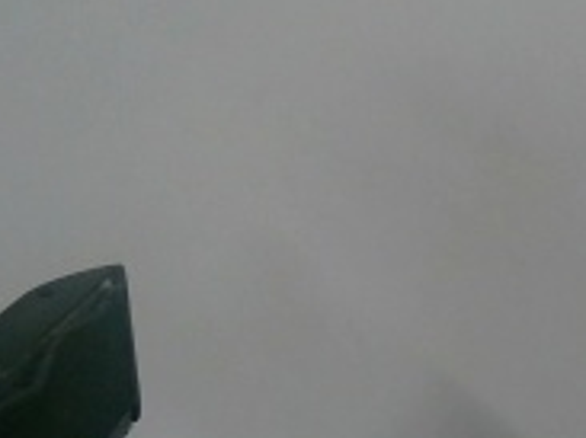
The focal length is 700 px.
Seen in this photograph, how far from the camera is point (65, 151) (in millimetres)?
212

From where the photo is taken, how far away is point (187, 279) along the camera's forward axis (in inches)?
7.19

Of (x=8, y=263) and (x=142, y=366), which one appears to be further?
(x=8, y=263)

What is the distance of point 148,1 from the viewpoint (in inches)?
9.55

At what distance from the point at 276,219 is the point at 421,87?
6.0 centimetres

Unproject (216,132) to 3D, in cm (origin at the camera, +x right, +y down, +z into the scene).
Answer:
(-2.2, -2.5, 20.8)

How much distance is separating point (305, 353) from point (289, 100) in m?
0.08

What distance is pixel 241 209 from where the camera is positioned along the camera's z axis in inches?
7.56

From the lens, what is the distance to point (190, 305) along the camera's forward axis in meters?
0.18

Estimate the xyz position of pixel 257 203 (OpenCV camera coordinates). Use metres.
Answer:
(-0.009, -0.004, 0.192)

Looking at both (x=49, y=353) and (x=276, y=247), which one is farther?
(x=276, y=247)

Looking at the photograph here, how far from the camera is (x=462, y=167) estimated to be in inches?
7.46

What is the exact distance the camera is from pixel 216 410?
0.16 metres

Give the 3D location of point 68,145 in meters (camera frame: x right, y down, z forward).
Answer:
(-0.064, -0.021, 0.213)

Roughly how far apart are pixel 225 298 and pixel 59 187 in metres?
0.06

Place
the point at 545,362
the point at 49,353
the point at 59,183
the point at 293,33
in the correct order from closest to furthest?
the point at 49,353
the point at 545,362
the point at 59,183
the point at 293,33

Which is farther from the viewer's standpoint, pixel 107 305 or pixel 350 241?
pixel 350 241

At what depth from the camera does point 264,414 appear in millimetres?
160

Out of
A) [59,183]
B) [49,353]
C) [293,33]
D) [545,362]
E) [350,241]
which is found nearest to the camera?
[49,353]

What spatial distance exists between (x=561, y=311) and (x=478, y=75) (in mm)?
80

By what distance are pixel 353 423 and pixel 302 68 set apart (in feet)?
0.37

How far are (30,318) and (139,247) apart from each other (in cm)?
11.1

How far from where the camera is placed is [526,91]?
201mm
